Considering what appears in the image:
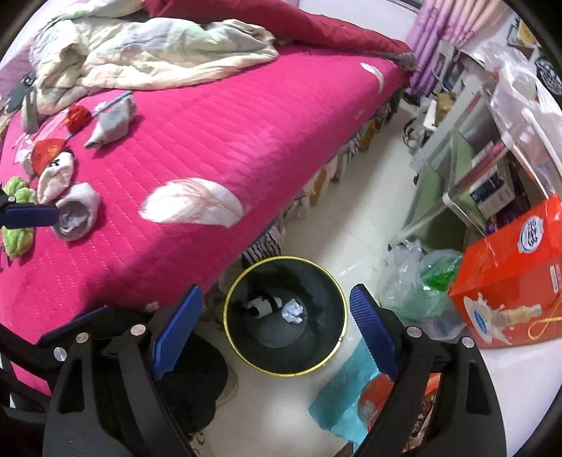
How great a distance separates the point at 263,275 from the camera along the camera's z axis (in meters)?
0.55

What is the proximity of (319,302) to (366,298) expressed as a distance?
48.9 centimetres

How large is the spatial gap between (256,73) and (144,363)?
0.42m

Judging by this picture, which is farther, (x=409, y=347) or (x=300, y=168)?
(x=300, y=168)

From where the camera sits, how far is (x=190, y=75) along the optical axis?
10.60 inches

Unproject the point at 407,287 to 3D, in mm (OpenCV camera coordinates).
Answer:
(343, 147, 480)

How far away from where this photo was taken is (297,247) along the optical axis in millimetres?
709

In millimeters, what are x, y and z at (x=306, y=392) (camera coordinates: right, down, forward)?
(92, 500, 530)

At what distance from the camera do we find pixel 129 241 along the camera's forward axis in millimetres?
179

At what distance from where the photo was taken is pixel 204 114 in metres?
0.25

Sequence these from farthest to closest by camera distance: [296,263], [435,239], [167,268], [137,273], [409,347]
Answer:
[435,239]
[296,263]
[167,268]
[137,273]
[409,347]

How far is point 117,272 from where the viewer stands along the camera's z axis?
0.546 ft

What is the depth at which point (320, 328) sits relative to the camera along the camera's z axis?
53.0cm

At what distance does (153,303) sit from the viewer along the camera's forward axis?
236 mm

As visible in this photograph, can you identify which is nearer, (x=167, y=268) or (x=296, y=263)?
(x=167, y=268)

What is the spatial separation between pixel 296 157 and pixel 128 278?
0.27 meters

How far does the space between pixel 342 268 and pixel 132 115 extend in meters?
0.70
